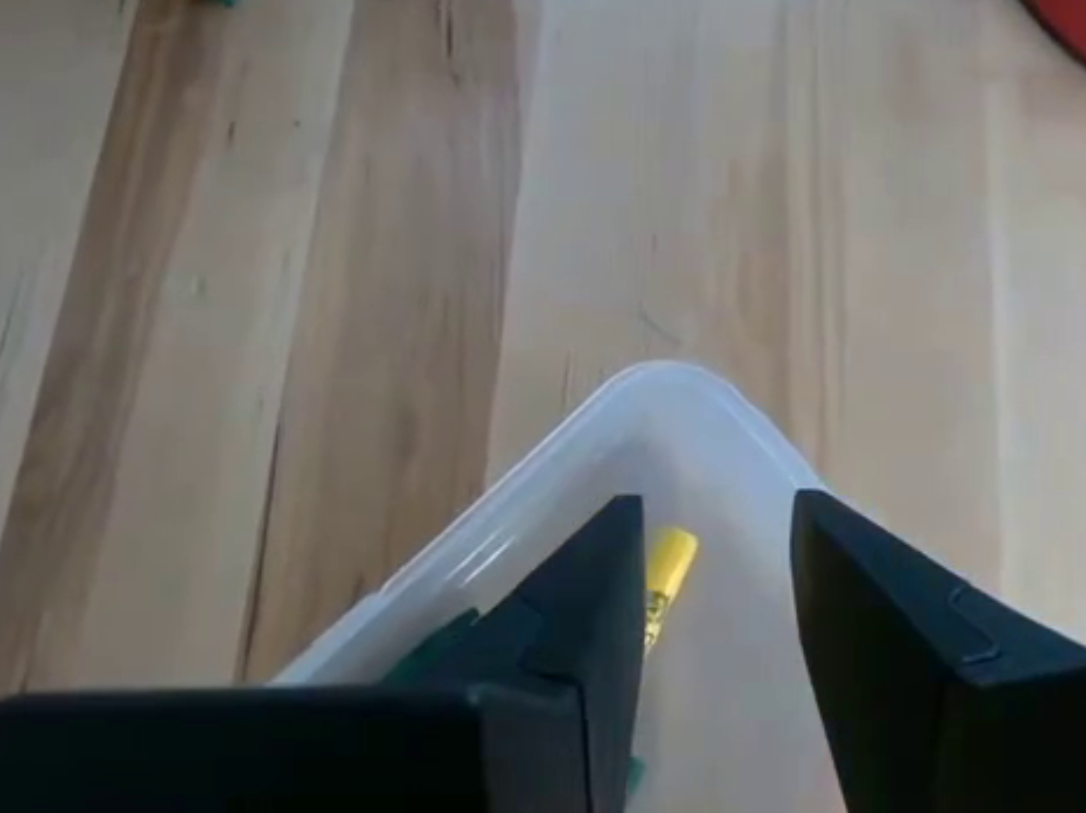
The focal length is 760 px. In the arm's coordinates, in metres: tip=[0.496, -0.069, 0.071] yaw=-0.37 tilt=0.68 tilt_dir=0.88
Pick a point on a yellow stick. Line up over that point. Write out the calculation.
Yellow stick: at (669, 578)
Where the gripper would land: (617, 555)
Offset right in the picture ≈ 0.011 m
Offset up in the picture ≈ -0.005 m
Picture right, in the arm's axes = (cos(yaw), sin(yaw)) = (cos(-0.37), sin(-0.37)) = (0.932, -0.362)
Picture up, in the arm's axes = (-sin(yaw), cos(yaw)) = (0.362, 0.932)
Move = offset right · picture right + offset up · picture up = 0.011 · (0.932, -0.362) + (-0.005) · (0.362, 0.932) = (0.008, -0.009) m
Target = tip + move = (0.496, -0.069) + (0.008, -0.009) = (0.504, -0.078) m
Length of the move = √(0.008² + (-0.009)²) = 0.012 m
Lined up to begin with (within 0.02 m)? 0.012 < 0.02, so yes
